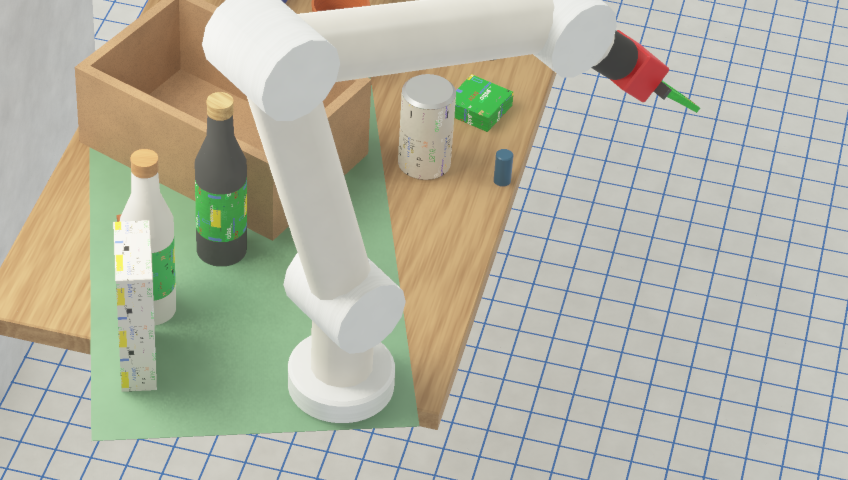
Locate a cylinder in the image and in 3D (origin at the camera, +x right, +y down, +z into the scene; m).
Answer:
[503,167], at (0.098, -0.089, 2.956)

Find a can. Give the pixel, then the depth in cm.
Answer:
(426,126), 291.6 cm

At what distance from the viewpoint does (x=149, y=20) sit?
299.4 cm

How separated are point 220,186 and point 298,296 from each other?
0.727 feet

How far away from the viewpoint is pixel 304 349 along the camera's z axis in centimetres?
270.8

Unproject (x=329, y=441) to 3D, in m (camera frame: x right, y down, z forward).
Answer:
(-0.147, 0.313, 3.737)

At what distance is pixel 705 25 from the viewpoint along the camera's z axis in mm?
4556

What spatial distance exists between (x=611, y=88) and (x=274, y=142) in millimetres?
2104

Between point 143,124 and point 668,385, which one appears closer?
point 143,124

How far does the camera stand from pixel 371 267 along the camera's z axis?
2592 mm

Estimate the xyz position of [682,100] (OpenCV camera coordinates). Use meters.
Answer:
(0.301, -0.162, 2.798)

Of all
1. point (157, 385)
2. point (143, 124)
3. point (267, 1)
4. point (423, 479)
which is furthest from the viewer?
point (423, 479)

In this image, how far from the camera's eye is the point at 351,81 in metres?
2.932

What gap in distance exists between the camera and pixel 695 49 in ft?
14.766

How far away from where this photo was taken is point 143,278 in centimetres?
257.9

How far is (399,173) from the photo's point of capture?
9.803 ft

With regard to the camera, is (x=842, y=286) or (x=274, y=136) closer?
(x=274, y=136)

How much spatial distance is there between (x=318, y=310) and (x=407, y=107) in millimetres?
415

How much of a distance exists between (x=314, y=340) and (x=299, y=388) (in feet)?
0.200
